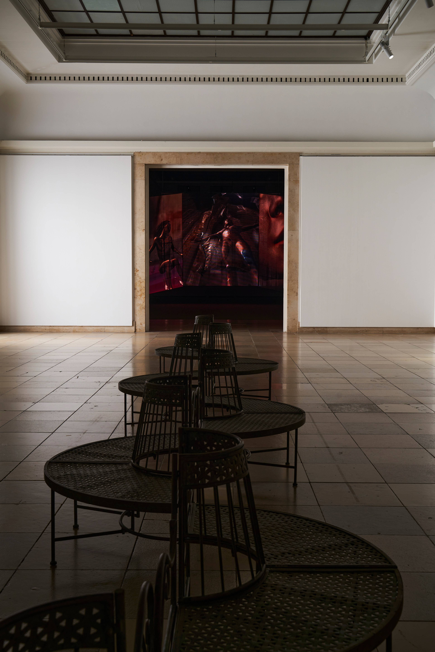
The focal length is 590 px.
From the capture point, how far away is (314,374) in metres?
8.59

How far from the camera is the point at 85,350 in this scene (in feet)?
36.5

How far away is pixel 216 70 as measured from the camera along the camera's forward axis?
41.8 feet

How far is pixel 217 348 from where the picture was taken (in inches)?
219

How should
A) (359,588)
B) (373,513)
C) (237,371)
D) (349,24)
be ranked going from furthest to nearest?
(349,24) > (237,371) > (373,513) > (359,588)

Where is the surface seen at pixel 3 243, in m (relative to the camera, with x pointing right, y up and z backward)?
(-5.07, 1.95, -14.01)

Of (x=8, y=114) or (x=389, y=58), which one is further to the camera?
(x=8, y=114)

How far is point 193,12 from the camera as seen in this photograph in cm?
1109

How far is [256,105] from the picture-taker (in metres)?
13.7

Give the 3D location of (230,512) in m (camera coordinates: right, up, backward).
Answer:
(0.05, -0.67, -2.14)

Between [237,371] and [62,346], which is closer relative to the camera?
[237,371]

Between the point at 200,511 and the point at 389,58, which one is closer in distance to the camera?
the point at 200,511

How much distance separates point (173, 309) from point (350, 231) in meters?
7.51

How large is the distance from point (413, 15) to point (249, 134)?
4631mm

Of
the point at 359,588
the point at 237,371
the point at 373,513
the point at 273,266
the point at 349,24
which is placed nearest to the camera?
the point at 359,588

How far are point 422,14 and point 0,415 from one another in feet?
31.0

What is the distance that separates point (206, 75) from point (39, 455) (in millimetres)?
10702

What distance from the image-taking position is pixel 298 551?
7.56ft

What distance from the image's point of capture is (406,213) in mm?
14008

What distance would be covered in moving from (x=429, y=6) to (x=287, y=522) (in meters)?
9.53

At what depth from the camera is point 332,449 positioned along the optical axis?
4.95m

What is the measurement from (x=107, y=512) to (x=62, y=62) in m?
11.4

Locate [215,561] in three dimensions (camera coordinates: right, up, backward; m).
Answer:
(-0.01, -1.20, -3.00)
